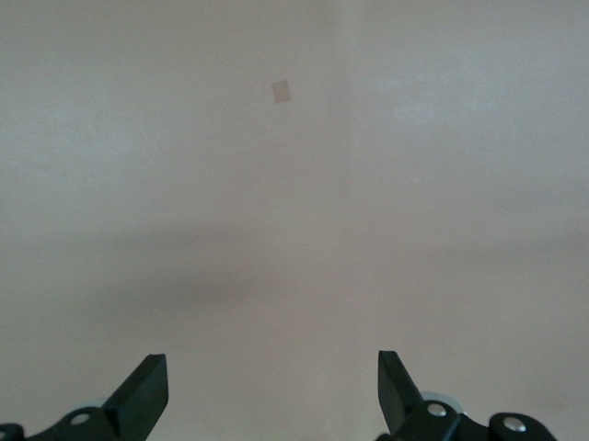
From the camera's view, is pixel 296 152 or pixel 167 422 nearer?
pixel 296 152

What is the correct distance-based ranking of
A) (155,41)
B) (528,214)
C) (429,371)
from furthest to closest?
(429,371)
(528,214)
(155,41)

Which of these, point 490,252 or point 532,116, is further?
point 490,252

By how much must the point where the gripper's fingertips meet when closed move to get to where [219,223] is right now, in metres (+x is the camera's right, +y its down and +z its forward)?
(-0.111, -0.063, 0.393)

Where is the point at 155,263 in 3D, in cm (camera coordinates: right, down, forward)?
(-22.7, 6.2, 57.2)

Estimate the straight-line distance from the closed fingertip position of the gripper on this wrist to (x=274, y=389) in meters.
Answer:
0.51

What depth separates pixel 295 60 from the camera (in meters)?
0.51

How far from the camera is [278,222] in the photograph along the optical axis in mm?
556

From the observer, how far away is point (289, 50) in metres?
0.50

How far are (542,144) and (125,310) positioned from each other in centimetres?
70.5

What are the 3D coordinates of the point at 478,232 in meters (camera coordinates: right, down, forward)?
(0.283, 0.013, 0.555)

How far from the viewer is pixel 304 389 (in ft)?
2.03

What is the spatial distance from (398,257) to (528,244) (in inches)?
8.14

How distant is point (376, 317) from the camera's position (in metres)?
0.59

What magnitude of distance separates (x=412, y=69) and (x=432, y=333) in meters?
0.42

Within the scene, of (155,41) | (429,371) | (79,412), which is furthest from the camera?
(429,371)

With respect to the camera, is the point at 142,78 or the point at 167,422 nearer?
the point at 142,78

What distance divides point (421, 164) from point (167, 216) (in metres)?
0.40

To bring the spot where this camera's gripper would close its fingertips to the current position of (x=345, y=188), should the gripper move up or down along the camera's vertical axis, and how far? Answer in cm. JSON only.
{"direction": "up", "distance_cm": 11.7}

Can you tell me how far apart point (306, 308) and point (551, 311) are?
404mm

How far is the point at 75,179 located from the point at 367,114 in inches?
17.90

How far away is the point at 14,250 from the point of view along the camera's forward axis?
0.57 meters

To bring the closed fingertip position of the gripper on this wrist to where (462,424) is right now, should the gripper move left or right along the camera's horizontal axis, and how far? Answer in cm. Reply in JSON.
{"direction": "right", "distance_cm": 5.7}

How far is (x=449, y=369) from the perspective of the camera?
608mm

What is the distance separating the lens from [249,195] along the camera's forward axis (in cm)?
54.7

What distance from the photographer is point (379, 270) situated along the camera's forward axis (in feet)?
1.87

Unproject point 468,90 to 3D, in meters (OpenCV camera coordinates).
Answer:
(0.247, -0.194, 0.510)
